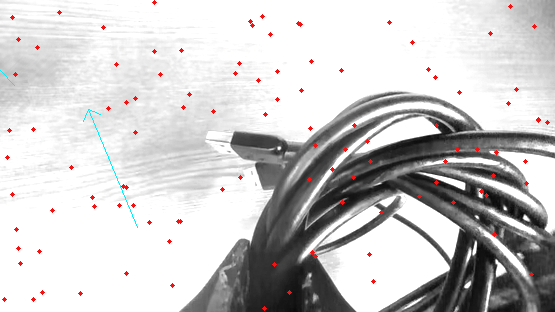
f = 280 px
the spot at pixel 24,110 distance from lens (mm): 260
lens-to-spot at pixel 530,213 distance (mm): 90
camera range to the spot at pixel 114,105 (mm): 283
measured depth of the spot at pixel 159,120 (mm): 293
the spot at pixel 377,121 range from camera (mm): 87
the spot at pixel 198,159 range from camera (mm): 295
